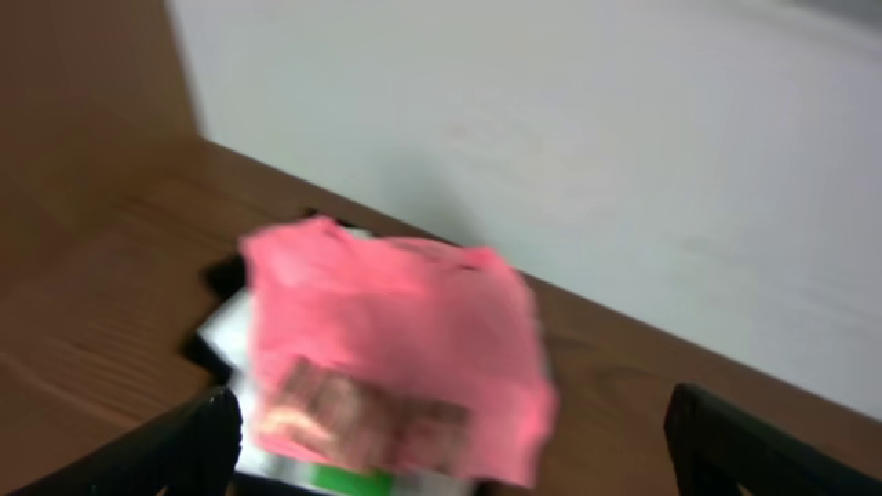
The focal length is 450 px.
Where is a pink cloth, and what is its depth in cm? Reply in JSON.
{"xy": [403, 310], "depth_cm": 38.9}
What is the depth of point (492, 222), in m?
0.549
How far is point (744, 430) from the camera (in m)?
0.071
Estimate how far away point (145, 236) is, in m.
0.509
